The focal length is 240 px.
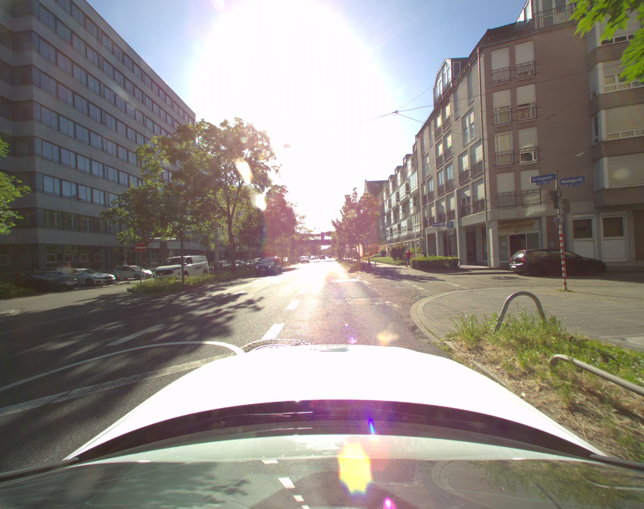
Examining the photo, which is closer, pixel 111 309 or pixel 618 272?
pixel 111 309

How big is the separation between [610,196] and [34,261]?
162 ft

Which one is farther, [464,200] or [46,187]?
[46,187]

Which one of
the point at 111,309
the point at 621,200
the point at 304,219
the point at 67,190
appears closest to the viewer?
the point at 111,309

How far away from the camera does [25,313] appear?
8.74 metres

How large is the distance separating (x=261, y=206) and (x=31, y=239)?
2438cm

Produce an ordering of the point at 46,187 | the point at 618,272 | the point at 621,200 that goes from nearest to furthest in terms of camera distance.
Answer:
the point at 618,272
the point at 621,200
the point at 46,187

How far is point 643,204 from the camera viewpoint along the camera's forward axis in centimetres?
1401

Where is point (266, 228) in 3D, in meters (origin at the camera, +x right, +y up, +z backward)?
(-8.84, 4.05, -38.69)

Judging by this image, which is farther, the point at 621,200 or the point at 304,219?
the point at 304,219

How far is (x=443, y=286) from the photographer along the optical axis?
9.89m

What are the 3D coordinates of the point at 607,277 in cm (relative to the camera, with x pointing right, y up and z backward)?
(1315, -104, -1084)

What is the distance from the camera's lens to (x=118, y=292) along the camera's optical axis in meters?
13.7

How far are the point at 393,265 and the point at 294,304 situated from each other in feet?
62.1

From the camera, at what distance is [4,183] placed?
14.5 meters

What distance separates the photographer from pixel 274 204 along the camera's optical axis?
34496 millimetres

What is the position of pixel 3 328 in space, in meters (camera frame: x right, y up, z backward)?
(-8.33, -1.91, -6.50)

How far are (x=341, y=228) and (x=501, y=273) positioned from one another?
57.7ft

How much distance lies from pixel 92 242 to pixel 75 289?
18.5 metres

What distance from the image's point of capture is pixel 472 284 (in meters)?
10.3

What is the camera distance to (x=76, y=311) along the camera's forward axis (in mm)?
8490

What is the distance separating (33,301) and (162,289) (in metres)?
5.70

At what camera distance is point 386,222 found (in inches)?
2017
